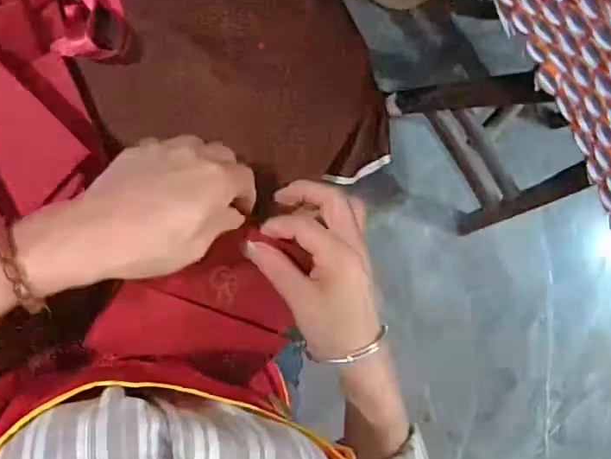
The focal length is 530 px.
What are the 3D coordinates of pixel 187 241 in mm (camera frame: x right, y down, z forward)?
(-60, 6, 266)

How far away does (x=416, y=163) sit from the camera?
3.192ft

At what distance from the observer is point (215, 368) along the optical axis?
394 mm

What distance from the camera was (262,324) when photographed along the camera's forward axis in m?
0.395

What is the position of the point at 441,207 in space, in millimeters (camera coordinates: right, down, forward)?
(266, -41, 1004)

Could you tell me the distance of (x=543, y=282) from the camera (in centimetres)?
112.2

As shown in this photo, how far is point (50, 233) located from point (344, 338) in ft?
0.644

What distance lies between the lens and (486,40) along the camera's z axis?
1.044 meters

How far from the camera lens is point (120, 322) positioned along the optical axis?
0.356m

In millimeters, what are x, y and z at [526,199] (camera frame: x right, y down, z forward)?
(386, -47, 853)

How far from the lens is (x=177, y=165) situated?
269 mm

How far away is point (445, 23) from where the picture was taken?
1041 mm

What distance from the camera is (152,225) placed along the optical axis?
0.830 feet
